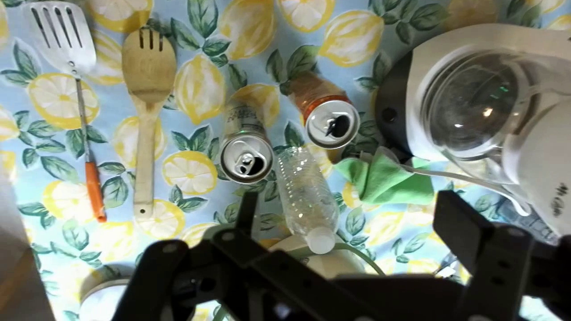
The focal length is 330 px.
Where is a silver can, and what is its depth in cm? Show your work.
Location: (246, 155)
Edges: (223, 141), (270, 145)
Apparent size = √((270 − 223)² + (145 − 141)²) = 47 px
Physical size ≈ 4.6 cm
Depth = focal length × physical size / apparent size = 330 × 4.6 / 47 = 32.3 cm
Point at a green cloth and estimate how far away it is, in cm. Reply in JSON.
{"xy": [387, 185], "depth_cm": 48.8}
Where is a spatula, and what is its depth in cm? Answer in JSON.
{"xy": [149, 60], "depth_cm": 40.7}
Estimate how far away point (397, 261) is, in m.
0.622
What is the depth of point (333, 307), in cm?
7.4
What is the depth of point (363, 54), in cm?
45.0
